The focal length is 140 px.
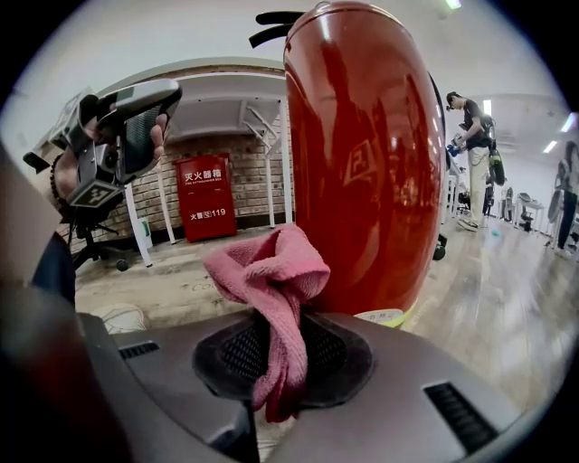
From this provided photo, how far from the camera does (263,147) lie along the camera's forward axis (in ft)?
3.118

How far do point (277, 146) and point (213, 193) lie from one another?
46.7 cm

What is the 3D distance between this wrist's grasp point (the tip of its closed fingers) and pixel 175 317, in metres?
0.325

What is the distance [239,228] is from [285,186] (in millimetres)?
581

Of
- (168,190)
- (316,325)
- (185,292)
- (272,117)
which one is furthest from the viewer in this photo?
(168,190)

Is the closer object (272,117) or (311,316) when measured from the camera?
(311,316)

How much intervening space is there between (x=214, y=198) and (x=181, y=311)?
2.213 feet

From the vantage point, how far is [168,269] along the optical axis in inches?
18.20

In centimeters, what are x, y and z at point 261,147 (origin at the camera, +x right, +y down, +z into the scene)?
(-19.2, -68.5, 94.7)

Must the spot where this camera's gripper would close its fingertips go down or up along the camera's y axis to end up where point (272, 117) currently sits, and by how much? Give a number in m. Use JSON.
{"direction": "up", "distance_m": 0.747}

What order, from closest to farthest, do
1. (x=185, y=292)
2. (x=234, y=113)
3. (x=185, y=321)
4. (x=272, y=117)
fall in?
(x=185, y=321) → (x=185, y=292) → (x=234, y=113) → (x=272, y=117)

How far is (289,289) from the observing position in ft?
0.294

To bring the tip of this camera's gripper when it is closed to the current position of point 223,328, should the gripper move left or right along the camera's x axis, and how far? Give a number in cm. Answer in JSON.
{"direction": "left", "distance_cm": 2.7}

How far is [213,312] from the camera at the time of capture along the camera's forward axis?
0.899ft

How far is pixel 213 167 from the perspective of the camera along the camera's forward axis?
715mm

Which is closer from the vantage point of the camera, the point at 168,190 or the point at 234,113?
the point at 234,113

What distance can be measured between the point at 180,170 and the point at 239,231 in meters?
0.565

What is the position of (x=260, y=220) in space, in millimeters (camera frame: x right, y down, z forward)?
(-214, -127, 1083)

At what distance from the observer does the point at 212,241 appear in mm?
785

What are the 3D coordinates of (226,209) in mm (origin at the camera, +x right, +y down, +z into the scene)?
(-376, -167, 808)

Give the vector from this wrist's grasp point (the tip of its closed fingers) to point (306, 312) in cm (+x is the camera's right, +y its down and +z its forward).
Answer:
(2.1, 0.1, -1.8)

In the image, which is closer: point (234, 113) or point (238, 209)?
point (234, 113)

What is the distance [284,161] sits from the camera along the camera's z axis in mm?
586

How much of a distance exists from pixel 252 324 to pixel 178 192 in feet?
3.070

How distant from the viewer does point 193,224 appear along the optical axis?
75.8cm

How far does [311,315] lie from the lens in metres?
0.084

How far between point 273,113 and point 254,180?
495 millimetres
